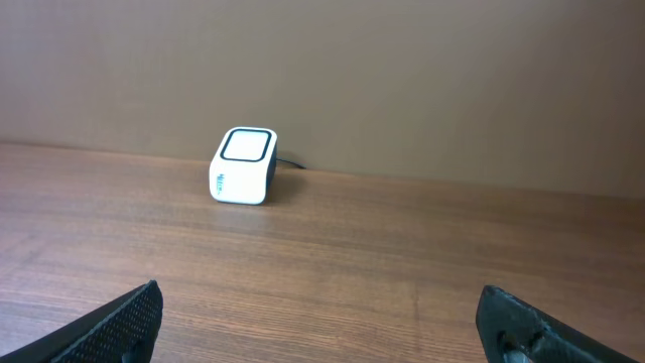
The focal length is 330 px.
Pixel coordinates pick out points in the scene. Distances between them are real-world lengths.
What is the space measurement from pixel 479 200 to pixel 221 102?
493mm

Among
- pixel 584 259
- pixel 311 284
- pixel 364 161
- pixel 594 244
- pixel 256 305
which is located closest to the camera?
pixel 256 305

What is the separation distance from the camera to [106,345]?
0.232 feet

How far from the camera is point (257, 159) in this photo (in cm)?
51.0

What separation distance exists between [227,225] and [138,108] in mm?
351

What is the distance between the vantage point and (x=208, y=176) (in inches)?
23.34

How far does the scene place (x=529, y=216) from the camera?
0.513 meters

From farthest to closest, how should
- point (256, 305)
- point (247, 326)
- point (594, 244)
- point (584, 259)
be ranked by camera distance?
1. point (594, 244)
2. point (584, 259)
3. point (256, 305)
4. point (247, 326)

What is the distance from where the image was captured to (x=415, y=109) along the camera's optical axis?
57.1 centimetres

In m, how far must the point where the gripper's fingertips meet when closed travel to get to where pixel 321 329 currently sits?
0.237

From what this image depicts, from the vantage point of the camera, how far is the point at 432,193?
1.888ft

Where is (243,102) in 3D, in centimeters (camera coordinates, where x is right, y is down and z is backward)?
(-14.1, -14.4, -60.4)

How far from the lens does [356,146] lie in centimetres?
61.4

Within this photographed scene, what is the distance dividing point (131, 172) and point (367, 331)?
1.675 feet

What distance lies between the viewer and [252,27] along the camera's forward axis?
0.547 metres

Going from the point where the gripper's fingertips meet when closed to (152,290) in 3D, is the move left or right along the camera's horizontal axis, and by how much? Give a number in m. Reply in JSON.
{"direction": "left", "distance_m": 0.046}

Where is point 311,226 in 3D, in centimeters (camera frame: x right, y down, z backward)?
(-1.1, 6.5, -46.4)

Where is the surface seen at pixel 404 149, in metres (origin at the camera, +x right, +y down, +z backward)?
(0.157, -0.056, -0.604)

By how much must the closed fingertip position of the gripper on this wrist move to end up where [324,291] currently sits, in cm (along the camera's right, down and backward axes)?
(0.5, 8.5, -25.6)

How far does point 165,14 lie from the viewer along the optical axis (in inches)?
21.81

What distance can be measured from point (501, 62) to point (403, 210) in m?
0.287

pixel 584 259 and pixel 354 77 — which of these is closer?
pixel 584 259

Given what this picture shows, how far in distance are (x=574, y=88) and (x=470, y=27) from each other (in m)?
0.201

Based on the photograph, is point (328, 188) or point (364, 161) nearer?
point (328, 188)

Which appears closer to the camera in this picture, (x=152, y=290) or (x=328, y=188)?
(x=152, y=290)

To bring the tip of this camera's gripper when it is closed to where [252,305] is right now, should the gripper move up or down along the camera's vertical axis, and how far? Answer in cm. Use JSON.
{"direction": "down", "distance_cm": 9.2}

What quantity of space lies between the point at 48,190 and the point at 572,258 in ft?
2.567
